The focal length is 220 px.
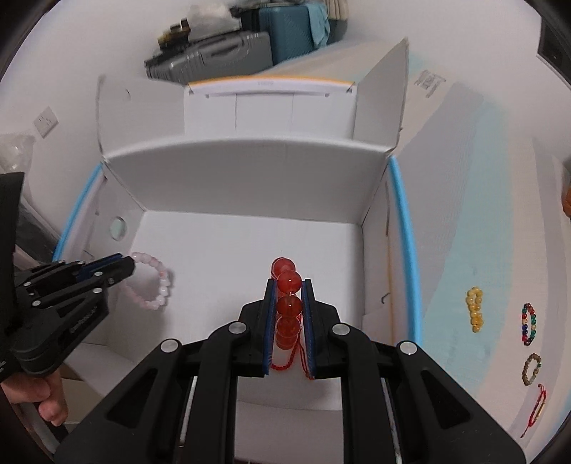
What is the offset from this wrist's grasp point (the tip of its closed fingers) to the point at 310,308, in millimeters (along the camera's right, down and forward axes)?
(7, -4, -38)

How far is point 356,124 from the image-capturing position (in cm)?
33.6

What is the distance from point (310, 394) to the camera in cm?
17.6

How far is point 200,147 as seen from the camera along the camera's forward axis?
189mm

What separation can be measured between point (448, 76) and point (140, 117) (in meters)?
1.12

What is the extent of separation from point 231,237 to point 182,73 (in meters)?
0.59

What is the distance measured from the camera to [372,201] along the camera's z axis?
22.4 cm

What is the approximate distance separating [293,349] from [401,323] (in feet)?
0.39

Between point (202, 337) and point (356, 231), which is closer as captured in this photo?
point (202, 337)

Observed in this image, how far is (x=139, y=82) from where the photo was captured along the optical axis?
22.1 centimetres

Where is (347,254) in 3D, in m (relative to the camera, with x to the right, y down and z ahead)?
(0.066, 0.025, 0.251)

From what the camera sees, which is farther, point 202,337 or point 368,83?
point 368,83

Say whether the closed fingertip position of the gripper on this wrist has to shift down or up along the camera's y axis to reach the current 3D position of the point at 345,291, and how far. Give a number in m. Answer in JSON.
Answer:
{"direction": "down", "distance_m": 0.027}

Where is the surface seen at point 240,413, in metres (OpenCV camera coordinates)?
(-0.053, 0.187, 0.168)

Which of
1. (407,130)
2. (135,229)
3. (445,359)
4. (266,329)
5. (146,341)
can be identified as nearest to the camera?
(266,329)

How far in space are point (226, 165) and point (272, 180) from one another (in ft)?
0.16

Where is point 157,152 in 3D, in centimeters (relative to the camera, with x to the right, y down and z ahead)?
(-14.4, -8.6, 19.3)

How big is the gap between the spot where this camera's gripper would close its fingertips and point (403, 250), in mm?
77

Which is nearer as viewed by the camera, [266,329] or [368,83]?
[266,329]

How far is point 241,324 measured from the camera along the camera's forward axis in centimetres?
7.4

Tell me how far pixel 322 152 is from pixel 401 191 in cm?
7.6

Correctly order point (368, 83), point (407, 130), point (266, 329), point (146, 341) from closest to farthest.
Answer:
point (266, 329), point (146, 341), point (368, 83), point (407, 130)

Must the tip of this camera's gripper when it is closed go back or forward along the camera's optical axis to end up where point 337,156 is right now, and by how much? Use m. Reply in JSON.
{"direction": "forward", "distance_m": 0.055}

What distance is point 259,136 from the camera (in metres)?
0.18

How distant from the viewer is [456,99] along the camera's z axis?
0.52m

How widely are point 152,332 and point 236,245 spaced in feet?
0.51

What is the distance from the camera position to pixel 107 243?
0.22m
